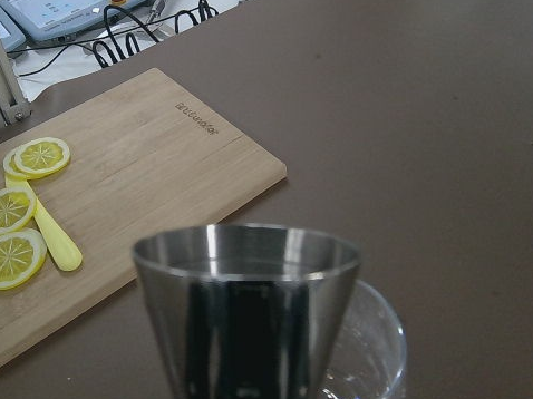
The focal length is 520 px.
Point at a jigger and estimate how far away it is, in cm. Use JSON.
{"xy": [248, 325], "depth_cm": 17.6}
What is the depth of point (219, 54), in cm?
69.9
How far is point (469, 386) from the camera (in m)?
0.367
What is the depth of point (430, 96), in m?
0.596
